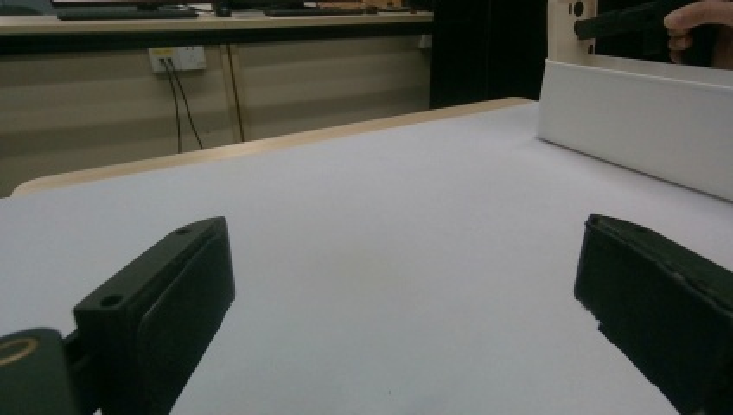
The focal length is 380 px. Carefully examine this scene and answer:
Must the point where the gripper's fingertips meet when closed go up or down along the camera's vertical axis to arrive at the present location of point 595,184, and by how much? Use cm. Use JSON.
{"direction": "up", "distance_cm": 3.1}

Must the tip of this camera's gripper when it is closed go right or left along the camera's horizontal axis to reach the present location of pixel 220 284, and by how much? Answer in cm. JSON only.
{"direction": "left", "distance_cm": 4.3}

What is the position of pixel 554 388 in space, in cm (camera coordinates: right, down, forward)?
(9.0, 8.7, 18.0)

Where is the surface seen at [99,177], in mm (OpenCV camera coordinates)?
(-301, -35, 419)

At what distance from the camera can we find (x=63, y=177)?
0.417 meters

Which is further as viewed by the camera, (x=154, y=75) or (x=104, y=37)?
(x=154, y=75)

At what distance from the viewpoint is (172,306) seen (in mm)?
67

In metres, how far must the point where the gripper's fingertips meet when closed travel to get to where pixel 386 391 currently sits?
0.103

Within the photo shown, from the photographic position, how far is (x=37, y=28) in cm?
81.0

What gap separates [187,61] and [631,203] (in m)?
1.353

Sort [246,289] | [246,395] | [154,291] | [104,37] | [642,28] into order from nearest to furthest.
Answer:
[154,291]
[246,395]
[246,289]
[642,28]
[104,37]

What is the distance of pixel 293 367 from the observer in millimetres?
189

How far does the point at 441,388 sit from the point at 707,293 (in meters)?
0.140

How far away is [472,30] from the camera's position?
54.37 inches

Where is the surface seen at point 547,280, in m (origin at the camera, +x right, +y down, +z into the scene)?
(0.118, 0.048, 0.246)

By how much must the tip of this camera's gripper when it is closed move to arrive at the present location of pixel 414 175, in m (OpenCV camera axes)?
(0.038, -0.040, 0.265)

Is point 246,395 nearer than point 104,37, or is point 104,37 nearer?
point 246,395

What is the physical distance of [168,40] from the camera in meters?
0.947

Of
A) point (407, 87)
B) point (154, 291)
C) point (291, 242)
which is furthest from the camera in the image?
point (407, 87)

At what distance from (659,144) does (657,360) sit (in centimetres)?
37.7

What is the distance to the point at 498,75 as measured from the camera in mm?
1432

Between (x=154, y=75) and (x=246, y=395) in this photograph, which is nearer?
(x=246, y=395)

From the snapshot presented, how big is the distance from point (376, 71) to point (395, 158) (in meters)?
1.438

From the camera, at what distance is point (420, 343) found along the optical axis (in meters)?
0.203

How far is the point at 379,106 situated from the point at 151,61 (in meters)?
0.979

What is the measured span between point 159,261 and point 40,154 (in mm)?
1501

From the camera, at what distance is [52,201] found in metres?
0.324
